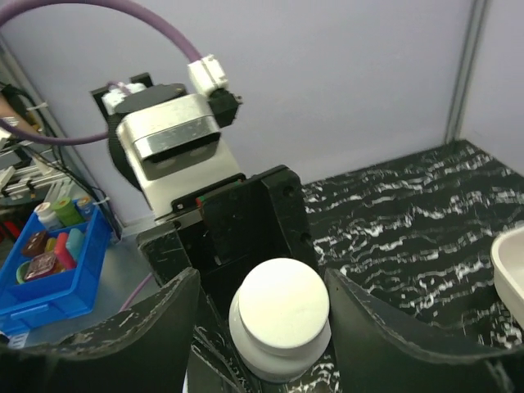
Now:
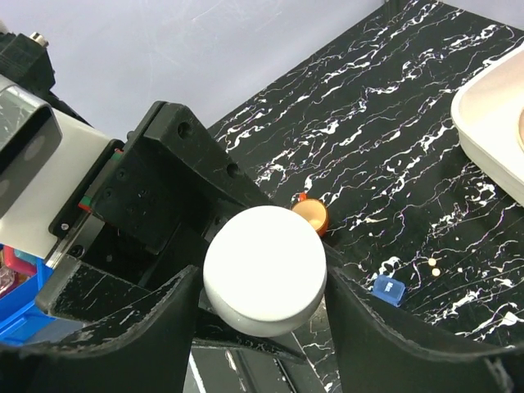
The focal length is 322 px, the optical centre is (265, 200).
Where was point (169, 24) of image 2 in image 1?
[265, 106]
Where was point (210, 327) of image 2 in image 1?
moved
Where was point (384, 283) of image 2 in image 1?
hidden
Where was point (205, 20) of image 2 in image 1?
[294, 112]
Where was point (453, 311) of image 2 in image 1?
out of view
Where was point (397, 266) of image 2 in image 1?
hidden
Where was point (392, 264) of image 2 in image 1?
hidden
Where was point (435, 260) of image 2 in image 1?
hidden
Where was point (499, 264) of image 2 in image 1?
out of view
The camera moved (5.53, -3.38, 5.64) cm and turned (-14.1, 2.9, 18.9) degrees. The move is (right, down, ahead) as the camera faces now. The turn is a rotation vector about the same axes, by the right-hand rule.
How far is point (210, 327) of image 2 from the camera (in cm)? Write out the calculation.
Match in image 1: it moved, so can't triangulate
Depth ≈ 15.1 cm
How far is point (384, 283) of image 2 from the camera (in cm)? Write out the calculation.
Match in image 1: hidden, so can't triangulate
Depth ≈ 46.1 cm
